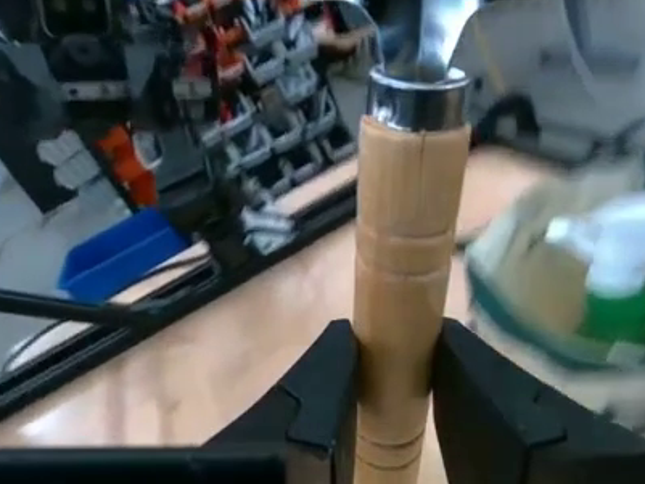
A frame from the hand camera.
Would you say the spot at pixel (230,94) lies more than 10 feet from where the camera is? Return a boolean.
false

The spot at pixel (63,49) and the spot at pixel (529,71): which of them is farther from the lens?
The spot at pixel (529,71), it's more distant.

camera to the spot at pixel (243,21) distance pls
Roughly 6.8 feet from the viewpoint.

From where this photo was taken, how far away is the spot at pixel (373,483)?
Roughly 0.4 feet.

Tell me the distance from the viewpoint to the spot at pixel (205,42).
That's 6.9 feet.

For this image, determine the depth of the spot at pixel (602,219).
0.8 feet, roughly.

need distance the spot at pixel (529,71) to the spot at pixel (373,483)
Roughly 11.5 feet.

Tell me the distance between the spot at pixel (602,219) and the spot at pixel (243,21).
Roughly 6.7 feet in a straight line.

